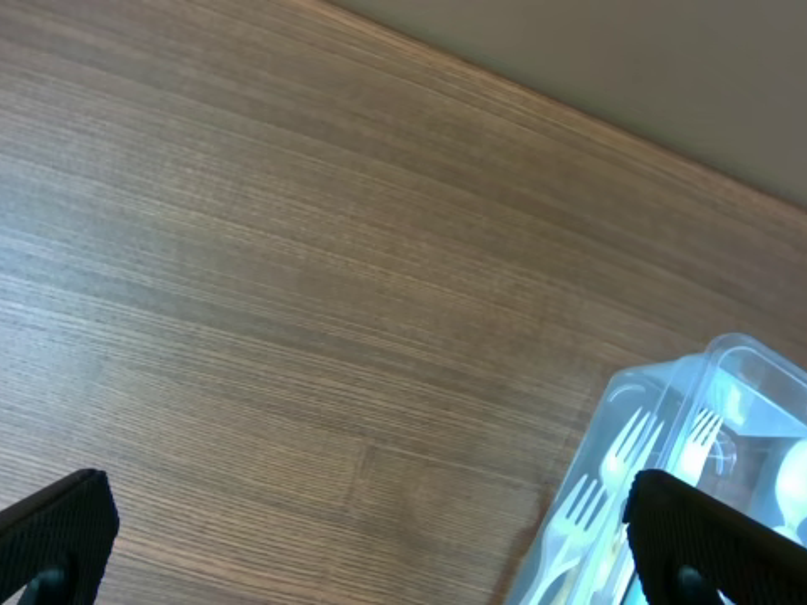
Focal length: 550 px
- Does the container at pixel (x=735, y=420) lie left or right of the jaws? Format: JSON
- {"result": "right"}
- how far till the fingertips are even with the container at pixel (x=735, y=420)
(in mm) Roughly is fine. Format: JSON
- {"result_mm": 240}
